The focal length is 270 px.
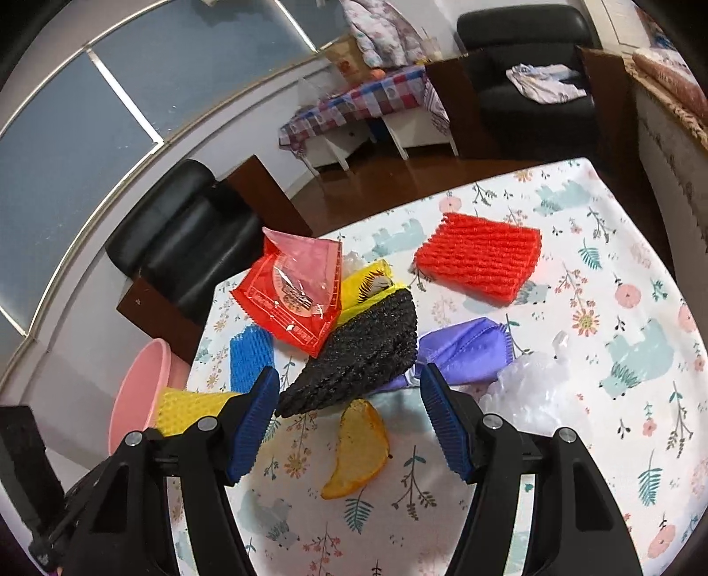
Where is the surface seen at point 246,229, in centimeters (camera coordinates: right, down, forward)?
(-46.2, -30.9, 109.4)

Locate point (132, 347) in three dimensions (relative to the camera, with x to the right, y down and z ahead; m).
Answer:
(-1.521, 0.322, 1.411)

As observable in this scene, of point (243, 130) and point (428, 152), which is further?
point (243, 130)

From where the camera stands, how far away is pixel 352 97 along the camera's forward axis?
3.973 feet

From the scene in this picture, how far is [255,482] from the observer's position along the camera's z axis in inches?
6.78

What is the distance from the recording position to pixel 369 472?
133 millimetres

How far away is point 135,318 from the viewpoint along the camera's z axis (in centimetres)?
84.3

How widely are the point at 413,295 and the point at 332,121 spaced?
5.483ft

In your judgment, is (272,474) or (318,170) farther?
(318,170)

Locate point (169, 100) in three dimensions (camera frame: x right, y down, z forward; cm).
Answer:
(-119.9, -130.5, 110.7)

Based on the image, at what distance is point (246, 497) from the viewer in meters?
0.165

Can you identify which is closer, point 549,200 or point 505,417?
point 505,417

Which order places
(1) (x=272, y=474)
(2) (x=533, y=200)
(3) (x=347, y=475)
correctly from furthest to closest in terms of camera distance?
(2) (x=533, y=200)
(1) (x=272, y=474)
(3) (x=347, y=475)

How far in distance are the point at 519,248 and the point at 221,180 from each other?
4.011ft

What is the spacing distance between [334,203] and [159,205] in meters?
1.063

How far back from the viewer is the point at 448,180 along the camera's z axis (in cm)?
115.1

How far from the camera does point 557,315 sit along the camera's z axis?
140mm

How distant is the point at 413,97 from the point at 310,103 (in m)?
0.893

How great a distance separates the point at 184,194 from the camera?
1277mm

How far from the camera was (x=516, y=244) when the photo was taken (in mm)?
162

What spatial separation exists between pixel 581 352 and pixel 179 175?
1.812 meters

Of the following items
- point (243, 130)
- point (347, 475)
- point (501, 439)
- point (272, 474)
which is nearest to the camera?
point (501, 439)

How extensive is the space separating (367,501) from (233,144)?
2.049 m
